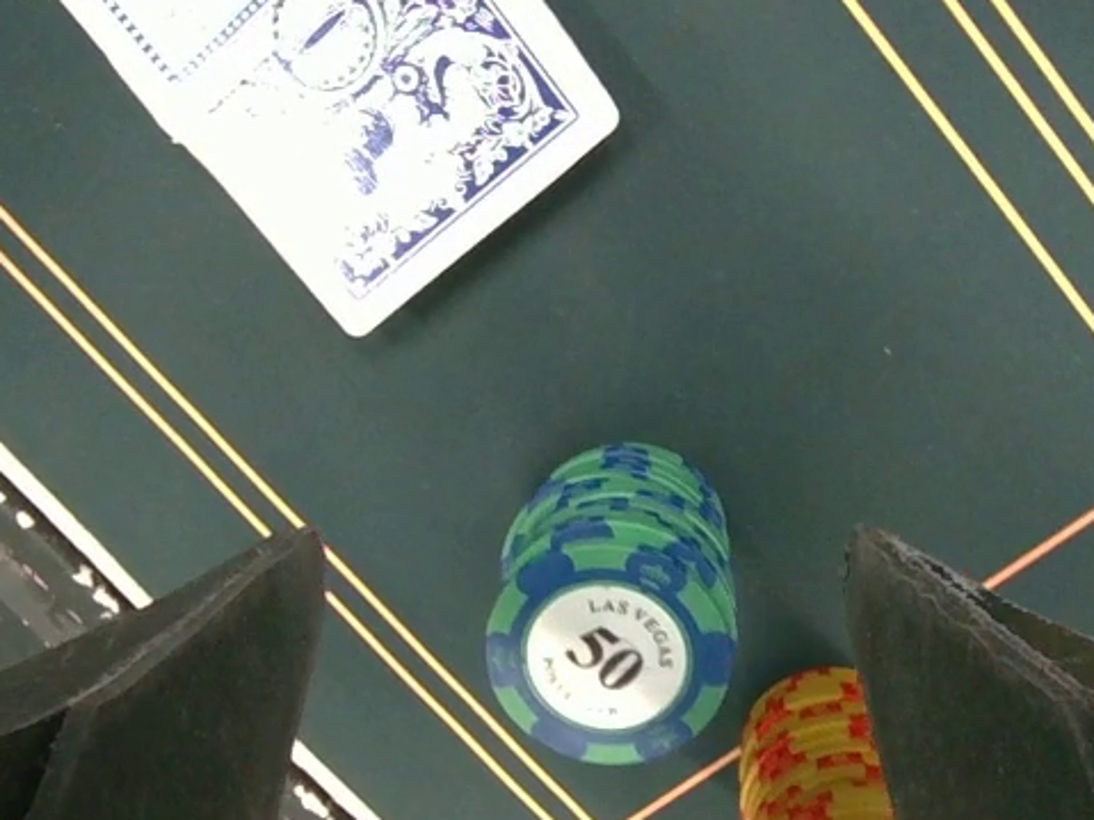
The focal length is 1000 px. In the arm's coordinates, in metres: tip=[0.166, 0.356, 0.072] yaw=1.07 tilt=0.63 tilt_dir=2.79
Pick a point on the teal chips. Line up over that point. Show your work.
Teal chips: pixel (615, 599)
Going straight down, the gripper lands at: (582, 584)
Offset right in the image ~ 0.005 m
Offset up in the image ~ -0.003 m
Image right, in the arm's axes = (cos(yaw), sin(yaw)) = (cos(1.07), sin(1.07)) = (0.480, 0.877)
Image up, in the arm's axes = (-sin(yaw), cos(yaw)) = (-0.877, 0.480)
Move = offset right * image right + offset up * image up = 0.005 * (0.480, 0.877) + (-0.003) * (-0.877, 0.480) = (0.005, 0.003) m
Target = tip + move = (0.166, 0.356) + (0.005, 0.003) = (0.171, 0.359) m
Length of the move = sqrt(0.005**2 + 0.003**2) = 0.006 m
Lined up already (within 0.02 m)? 0.006 < 0.02, so yes
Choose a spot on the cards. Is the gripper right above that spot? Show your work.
Cards: pixel (357, 74)
Going straight down, the gripper lands at: (582, 584)
Offset right in the image ~ -0.041 m
Offset up in the image ~ 0.081 m
Image right, in the arm's axes = (cos(yaw), sin(yaw)) = (cos(1.07), sin(1.07)) = (0.480, 0.877)
Image up, in the arm's axes = (-sin(yaw), cos(yaw)) = (-0.877, 0.480)
Move = offset right * image right + offset up * image up = -0.041 * (0.480, 0.877) + 0.081 * (-0.877, 0.480) = (-0.091, 0.003) m
Target = tip + move = (0.166, 0.356) + (-0.091, 0.003) = (0.075, 0.359) m
Length of the move = sqrt((-0.091)**2 + 0.003**2) = 0.091 m
Lined up (within 0.02 m)? 0.091 >= 0.02, so no
